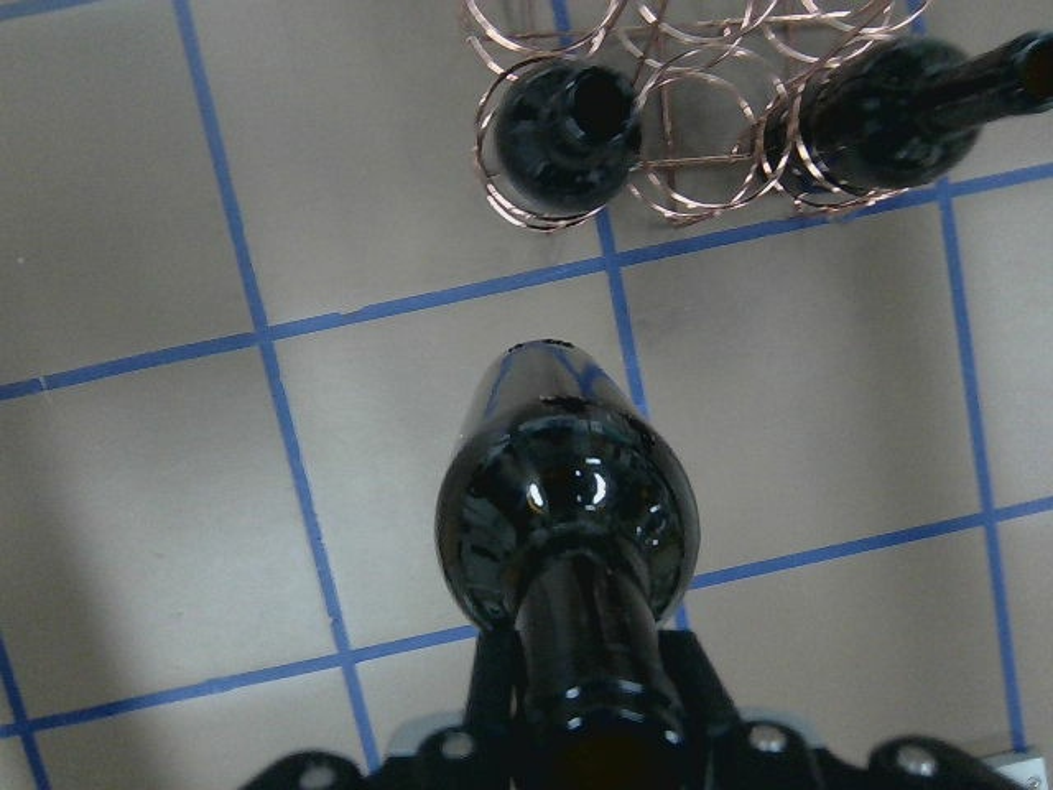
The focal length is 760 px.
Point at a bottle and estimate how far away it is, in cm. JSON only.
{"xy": [568, 122], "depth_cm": 26.7}
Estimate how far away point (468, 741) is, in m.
0.112
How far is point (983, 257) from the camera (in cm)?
53.4
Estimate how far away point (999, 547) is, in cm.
56.2
